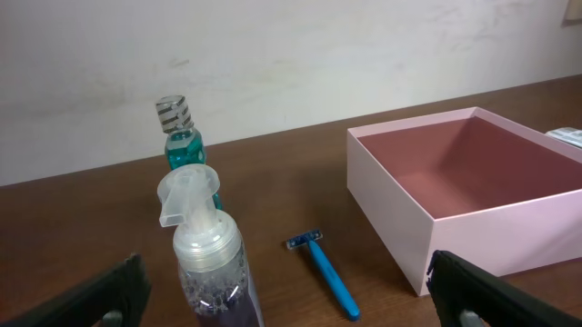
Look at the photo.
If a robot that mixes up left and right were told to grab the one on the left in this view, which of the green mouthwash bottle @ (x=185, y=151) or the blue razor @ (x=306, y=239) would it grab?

The blue razor

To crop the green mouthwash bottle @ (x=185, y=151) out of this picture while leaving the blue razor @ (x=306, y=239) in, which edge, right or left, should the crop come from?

Left

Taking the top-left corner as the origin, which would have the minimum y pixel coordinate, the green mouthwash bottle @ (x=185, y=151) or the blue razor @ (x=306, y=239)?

The green mouthwash bottle

